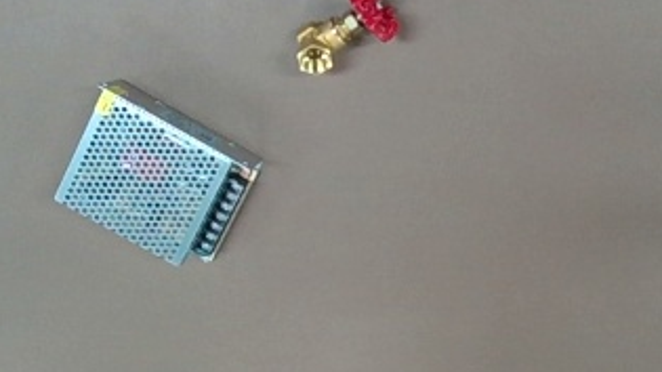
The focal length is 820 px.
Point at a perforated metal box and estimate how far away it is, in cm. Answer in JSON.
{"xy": [156, 177], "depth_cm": 61.7}
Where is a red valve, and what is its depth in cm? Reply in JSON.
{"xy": [377, 15], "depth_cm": 57.0}
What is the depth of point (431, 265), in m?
0.653
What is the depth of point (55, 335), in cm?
68.9
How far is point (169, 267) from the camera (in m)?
0.669
